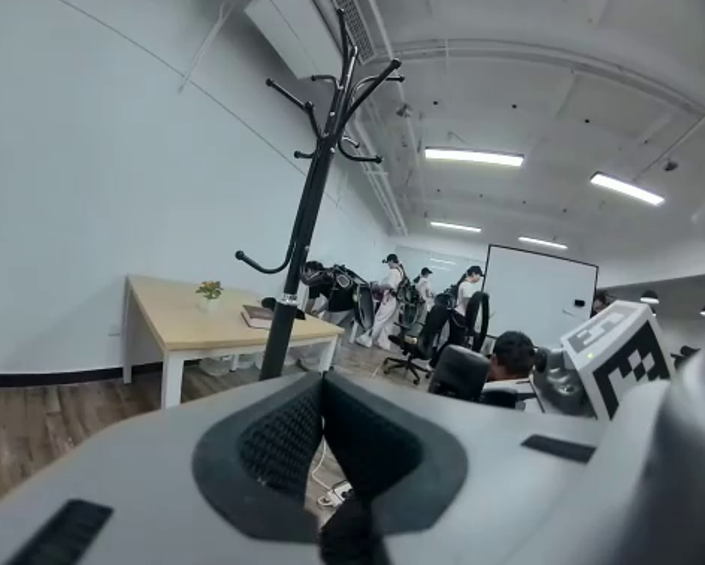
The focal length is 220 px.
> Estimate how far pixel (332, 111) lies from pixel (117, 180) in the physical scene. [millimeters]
about 1298 mm
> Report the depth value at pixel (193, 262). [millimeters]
about 1398 mm
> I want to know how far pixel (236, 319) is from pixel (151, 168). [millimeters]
about 1097 mm
